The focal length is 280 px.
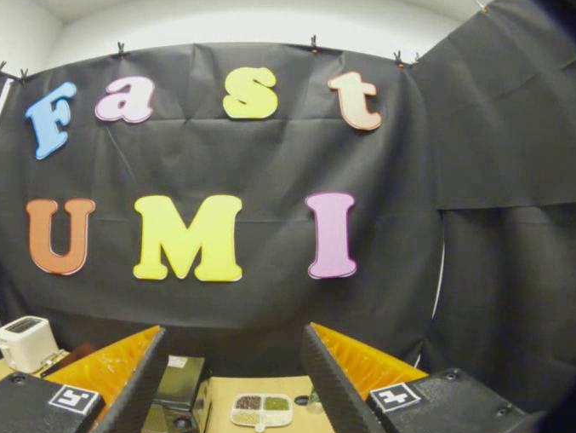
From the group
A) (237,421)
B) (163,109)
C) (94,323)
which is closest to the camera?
(237,421)

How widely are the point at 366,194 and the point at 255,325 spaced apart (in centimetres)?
58.9

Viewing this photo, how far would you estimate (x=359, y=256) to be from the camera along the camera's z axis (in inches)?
33.97

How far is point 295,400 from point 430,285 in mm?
636

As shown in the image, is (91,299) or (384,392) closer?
(384,392)

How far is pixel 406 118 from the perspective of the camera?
94.6 cm

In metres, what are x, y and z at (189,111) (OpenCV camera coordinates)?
(-0.322, -0.417, 0.826)

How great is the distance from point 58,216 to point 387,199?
3.725ft

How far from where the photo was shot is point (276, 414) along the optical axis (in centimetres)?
51.2

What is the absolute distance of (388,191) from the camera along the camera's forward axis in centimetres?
90.5

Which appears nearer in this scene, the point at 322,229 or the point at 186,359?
the point at 186,359

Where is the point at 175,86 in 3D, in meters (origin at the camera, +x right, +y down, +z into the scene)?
(-0.382, -0.548, 0.826)

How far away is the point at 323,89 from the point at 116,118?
77.7cm

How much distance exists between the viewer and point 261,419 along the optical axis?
1.603 ft

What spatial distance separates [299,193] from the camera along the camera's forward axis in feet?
2.809

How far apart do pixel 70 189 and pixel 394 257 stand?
3.766 ft

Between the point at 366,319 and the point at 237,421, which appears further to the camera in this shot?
the point at 366,319

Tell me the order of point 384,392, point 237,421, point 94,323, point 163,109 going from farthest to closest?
point 163,109
point 94,323
point 237,421
point 384,392

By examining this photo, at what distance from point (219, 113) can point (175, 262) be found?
0.580m

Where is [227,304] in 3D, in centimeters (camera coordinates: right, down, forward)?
(-17.7, 30.8, 77.8)

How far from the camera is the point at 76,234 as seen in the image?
68.4 centimetres

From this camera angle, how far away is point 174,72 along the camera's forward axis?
830mm

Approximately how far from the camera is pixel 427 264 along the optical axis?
88.0 centimetres
